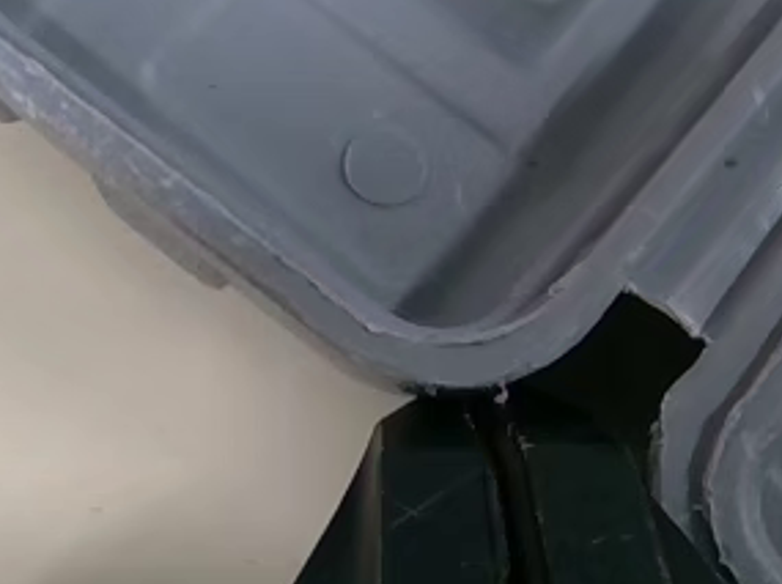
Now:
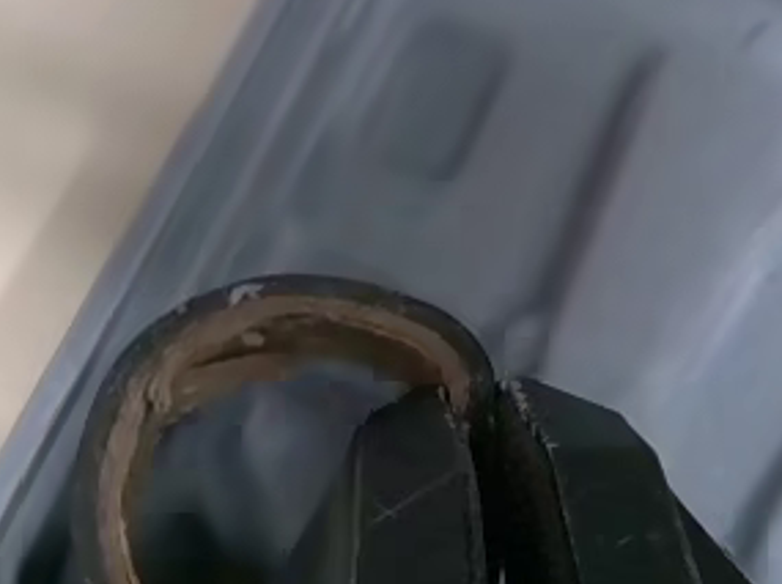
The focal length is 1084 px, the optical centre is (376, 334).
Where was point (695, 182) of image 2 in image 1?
out of view
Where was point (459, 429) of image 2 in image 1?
on the gripper
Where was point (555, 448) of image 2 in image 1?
on the gripper
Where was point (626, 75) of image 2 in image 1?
out of view
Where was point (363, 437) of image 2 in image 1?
on the gripper
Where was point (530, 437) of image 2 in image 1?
on the gripper
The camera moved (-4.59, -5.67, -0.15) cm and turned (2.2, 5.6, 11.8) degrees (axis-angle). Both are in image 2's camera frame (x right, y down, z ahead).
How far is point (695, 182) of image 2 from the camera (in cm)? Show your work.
In image 1: out of view, so can't triangulate
Depth by eye ≈ 13.1 cm
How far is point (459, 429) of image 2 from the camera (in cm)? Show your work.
In image 1: it moves with the camera, so can't triangulate
Depth by eye ≈ 8.5 cm
